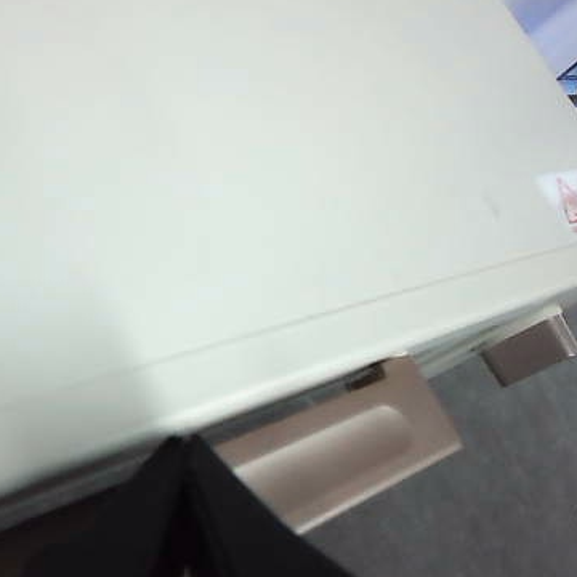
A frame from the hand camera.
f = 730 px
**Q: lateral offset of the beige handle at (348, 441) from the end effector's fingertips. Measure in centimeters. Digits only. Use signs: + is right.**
4

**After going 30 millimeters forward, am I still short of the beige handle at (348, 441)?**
Yes.

